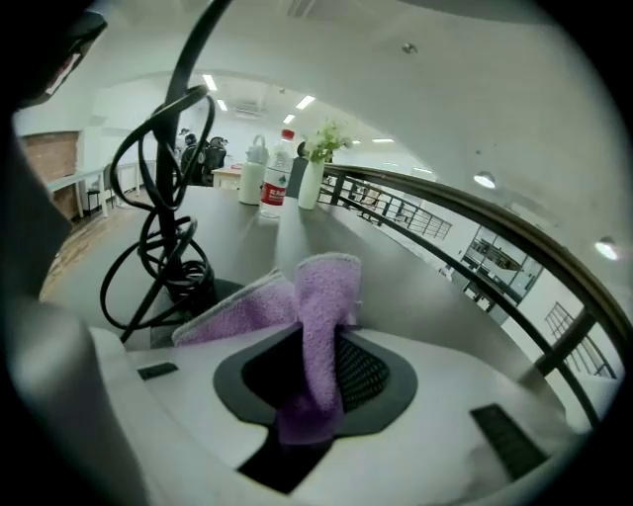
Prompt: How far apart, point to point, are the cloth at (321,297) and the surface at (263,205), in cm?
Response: Around 34.6 cm, point to point.

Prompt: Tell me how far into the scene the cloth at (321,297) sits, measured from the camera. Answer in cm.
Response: I'd say 9.3 cm.

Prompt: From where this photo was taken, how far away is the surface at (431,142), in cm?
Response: The surface at (431,142) sits about 258.2 cm away.

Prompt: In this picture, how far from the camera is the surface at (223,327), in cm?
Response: 10.4 cm.

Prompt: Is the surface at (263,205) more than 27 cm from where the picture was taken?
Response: yes

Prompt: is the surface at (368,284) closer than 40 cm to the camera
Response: yes

